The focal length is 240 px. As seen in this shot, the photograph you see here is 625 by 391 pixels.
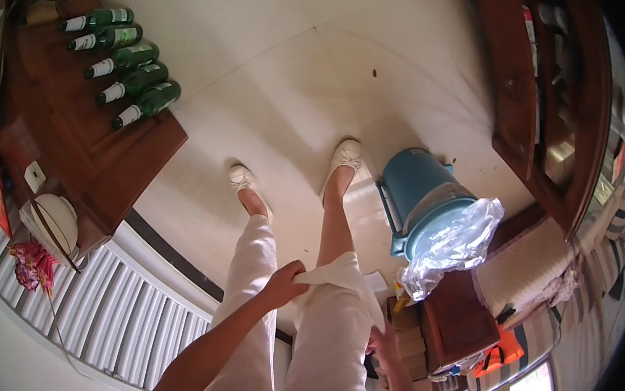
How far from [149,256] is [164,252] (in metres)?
0.099

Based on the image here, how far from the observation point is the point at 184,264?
1.010 meters

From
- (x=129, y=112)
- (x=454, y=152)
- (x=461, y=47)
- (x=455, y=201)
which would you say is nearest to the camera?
(x=129, y=112)

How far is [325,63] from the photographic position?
55.2 centimetres

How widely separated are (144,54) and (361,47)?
59.3 centimetres

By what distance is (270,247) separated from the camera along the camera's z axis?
721 mm

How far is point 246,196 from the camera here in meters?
0.759

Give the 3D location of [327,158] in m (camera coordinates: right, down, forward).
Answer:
(0.047, -0.117, 0.729)

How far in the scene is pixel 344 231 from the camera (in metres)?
0.638

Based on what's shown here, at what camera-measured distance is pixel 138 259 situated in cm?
74.3

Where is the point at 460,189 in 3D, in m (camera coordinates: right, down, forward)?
(0.381, -0.014, 0.515)

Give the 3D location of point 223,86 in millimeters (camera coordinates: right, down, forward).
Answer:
(-245, -305, 574)

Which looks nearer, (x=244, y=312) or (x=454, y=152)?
(x=244, y=312)

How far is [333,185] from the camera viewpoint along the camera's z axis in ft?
2.325

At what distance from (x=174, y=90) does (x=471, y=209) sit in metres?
0.812

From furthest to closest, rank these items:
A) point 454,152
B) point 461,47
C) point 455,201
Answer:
point 454,152
point 461,47
point 455,201

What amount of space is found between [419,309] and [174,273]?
138.3cm

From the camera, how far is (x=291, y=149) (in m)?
0.709

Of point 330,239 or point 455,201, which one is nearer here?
point 455,201

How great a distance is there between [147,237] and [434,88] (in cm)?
126.2

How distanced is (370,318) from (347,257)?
15.9cm

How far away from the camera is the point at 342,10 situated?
492 millimetres
